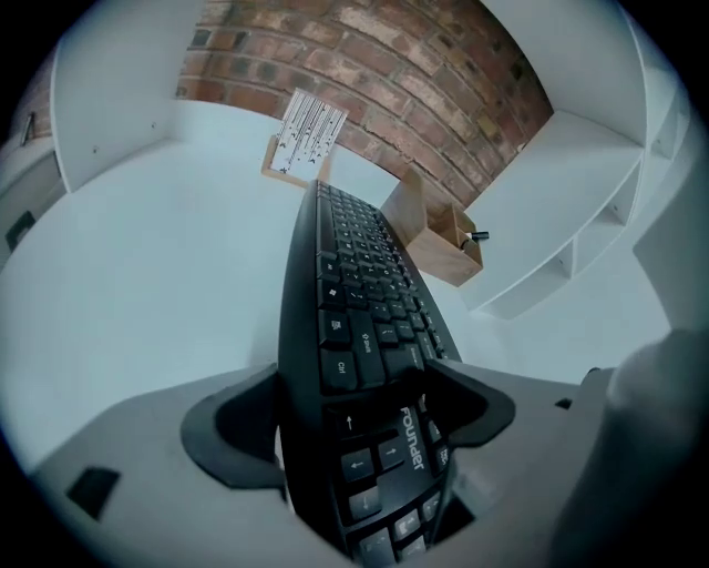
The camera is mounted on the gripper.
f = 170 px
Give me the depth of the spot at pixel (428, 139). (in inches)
It's roughly 11.9 in from the lens.
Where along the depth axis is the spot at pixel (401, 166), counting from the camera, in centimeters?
I'd say 35.8 cm.
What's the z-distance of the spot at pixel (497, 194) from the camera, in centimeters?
The camera is 28.9 cm from the spot at pixel (497, 194).
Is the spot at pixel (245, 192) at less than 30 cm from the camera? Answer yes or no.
yes
